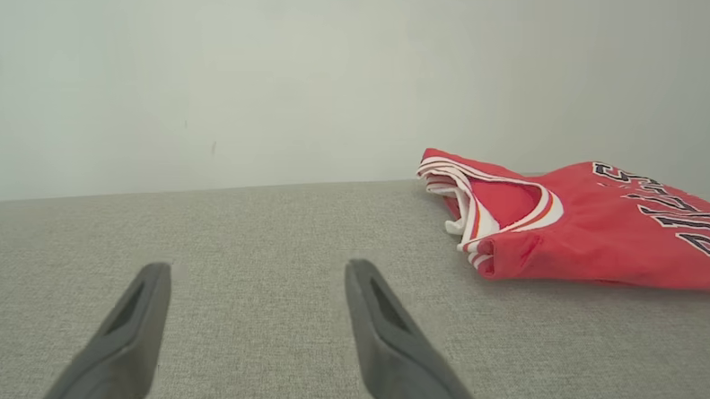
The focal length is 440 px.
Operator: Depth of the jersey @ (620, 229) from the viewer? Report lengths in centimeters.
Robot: 30.5 cm
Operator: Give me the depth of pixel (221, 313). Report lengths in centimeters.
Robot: 24.9 cm
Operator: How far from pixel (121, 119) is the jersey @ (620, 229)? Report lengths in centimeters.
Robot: 55.3 cm
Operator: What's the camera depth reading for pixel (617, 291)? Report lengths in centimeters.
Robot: 29.2 cm
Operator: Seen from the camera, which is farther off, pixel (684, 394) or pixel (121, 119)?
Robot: pixel (121, 119)
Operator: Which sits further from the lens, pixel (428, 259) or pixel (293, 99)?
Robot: pixel (293, 99)
